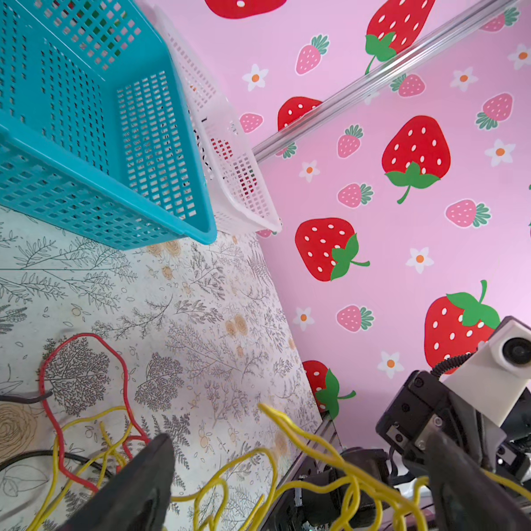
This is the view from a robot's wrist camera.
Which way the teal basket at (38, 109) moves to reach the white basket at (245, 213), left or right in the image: right.
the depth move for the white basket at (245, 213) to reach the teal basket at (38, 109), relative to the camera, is closer
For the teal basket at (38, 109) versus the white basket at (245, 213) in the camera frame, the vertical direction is up.
